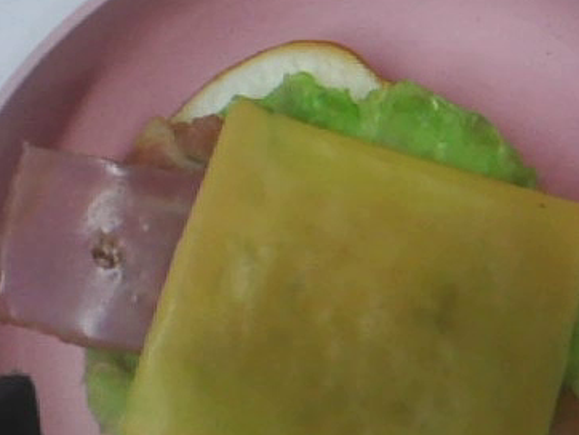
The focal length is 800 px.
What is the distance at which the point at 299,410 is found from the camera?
16.7 cm

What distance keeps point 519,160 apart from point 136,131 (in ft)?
0.305

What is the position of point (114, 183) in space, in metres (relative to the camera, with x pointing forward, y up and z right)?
(0.181, 0.008, -0.039)

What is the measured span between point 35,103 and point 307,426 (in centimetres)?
9.8

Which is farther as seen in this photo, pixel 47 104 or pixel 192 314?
pixel 47 104

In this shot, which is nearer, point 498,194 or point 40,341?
point 498,194

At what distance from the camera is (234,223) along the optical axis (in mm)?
172

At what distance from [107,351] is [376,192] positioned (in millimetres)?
68

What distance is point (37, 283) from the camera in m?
0.179

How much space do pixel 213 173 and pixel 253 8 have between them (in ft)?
0.162

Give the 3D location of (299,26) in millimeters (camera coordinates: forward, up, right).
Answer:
(198, 47, 3)

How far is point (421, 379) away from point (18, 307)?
0.089 meters

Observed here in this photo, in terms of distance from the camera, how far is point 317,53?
7.38 inches

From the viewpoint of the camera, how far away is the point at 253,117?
177 millimetres

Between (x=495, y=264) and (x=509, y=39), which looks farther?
(x=509, y=39)

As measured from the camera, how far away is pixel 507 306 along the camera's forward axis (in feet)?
0.543

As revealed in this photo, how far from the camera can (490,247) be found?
0.168 m

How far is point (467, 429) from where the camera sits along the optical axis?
0.164 meters

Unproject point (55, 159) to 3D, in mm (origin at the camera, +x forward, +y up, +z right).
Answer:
(184, 13, -53)

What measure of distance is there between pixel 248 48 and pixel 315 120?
0.103 ft

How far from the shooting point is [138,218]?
0.178 m
